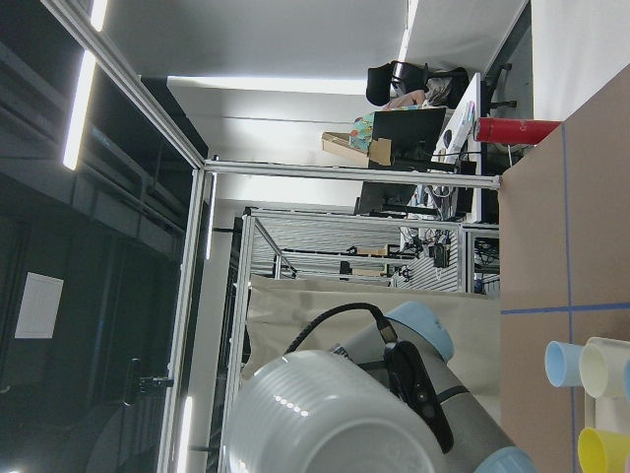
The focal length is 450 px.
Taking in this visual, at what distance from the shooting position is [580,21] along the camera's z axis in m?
1.134

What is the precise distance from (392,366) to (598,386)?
0.452 metres

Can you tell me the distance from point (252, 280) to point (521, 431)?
3.769 feet

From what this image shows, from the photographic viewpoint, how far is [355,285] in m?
1.928

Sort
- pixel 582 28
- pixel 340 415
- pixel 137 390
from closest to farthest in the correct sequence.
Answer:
pixel 340 415 < pixel 582 28 < pixel 137 390

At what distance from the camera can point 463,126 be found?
218.2 cm

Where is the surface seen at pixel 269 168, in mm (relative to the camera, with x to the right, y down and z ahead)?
(-143, -202, 1391)

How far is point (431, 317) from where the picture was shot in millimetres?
505

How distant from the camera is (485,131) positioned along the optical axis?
119.2 cm

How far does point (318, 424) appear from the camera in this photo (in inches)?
8.77

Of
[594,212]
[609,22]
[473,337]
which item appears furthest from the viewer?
[473,337]

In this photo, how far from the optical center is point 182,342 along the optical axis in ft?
4.274

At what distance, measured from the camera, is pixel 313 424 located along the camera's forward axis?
8.76 inches

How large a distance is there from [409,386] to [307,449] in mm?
180

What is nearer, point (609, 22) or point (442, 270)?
point (609, 22)

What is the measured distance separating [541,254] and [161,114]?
0.936 metres

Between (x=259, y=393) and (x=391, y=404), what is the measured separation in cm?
8.0

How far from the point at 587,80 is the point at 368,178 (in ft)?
1.972

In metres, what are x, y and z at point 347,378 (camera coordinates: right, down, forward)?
(0.018, 0.080, 0.252)

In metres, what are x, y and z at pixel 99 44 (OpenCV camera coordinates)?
(-0.367, -0.323, 0.771)

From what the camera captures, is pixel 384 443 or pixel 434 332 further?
pixel 434 332

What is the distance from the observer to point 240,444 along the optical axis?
250 mm

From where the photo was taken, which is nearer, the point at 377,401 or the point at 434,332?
the point at 377,401
